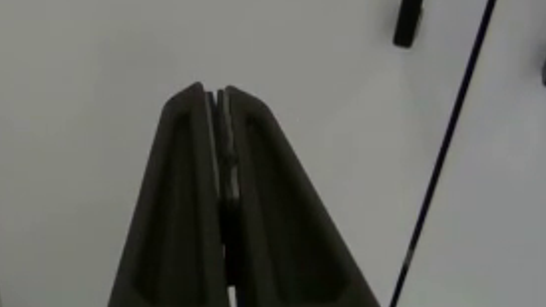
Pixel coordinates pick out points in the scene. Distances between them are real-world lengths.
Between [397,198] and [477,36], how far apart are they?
0.418ft

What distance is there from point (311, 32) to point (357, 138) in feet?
0.264

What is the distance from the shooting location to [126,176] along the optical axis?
54.0 centimetres

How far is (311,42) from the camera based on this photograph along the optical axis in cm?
42.9

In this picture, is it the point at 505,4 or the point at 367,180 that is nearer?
the point at 505,4

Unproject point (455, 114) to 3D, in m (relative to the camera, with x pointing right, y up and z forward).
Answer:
(0.112, 0.025, 0.430)

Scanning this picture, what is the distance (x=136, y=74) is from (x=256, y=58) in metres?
0.097

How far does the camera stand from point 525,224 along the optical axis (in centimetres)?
44.8

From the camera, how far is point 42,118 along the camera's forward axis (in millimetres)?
535

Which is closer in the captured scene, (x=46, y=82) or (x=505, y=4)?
(x=505, y=4)

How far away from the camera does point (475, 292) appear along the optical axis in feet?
1.606

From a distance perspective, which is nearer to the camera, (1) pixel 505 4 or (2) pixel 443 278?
(1) pixel 505 4

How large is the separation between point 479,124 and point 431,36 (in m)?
0.062

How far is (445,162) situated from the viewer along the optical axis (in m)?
0.444

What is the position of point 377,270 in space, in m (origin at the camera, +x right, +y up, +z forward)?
(0.076, -0.087, 0.510)

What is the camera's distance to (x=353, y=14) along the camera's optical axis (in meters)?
0.411

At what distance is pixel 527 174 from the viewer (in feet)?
1.405

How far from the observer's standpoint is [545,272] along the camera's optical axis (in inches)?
18.19

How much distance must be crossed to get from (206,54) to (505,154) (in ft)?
0.661

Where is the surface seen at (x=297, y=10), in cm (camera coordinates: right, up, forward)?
(1.5, 9.1, 42.0)
